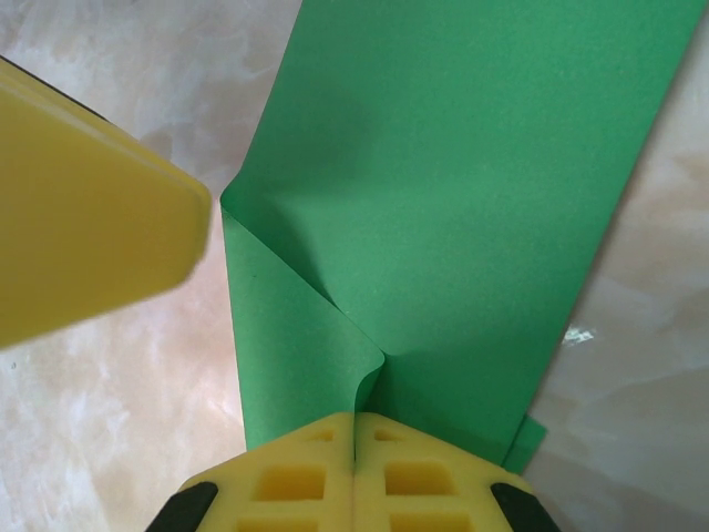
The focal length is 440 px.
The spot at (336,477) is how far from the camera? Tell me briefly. Roughly 65 mm.
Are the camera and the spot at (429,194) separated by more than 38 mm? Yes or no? Yes
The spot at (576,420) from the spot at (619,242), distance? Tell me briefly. About 31 mm apart.
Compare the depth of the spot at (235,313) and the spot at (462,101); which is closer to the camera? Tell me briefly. The spot at (462,101) sits closer.
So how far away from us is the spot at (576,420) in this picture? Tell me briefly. Maybe 74 mm.
